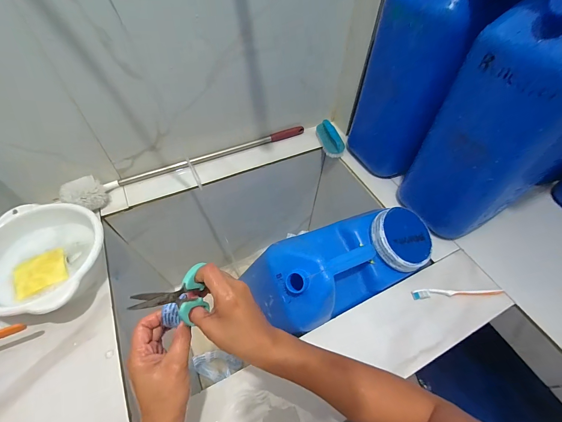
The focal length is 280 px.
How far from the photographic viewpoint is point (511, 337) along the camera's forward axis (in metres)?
0.56

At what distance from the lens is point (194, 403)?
1.360 ft

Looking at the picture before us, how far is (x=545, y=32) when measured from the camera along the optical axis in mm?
330

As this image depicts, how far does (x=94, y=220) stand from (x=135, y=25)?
0.34 m

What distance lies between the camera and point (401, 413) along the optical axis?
290 mm

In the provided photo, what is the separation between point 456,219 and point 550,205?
0.33m

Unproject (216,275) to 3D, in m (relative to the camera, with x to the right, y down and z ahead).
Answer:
(-0.070, 0.070, 0.306)

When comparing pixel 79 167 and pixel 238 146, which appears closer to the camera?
pixel 79 167

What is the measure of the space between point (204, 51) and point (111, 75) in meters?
0.17

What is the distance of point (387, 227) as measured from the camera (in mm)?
524

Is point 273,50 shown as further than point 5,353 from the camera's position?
Yes

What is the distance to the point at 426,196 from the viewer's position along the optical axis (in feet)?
1.87

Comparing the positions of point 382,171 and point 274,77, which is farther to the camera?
point 382,171

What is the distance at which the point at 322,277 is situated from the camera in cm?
45.7

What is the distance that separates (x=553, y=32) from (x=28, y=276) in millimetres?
833

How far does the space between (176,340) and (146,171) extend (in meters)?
0.48

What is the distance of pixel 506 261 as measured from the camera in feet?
2.78

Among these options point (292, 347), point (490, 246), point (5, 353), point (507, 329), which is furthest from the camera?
point (490, 246)

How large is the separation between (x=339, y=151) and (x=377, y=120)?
122 mm

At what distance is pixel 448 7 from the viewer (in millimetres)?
416

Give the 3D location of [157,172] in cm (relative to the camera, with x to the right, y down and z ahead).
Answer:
(-29.9, -9.5, 68.1)

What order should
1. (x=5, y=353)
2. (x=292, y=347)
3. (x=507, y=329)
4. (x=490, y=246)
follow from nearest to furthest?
(x=292, y=347) < (x=5, y=353) < (x=507, y=329) < (x=490, y=246)

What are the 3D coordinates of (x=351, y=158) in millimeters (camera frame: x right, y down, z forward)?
(185, -136, 733)
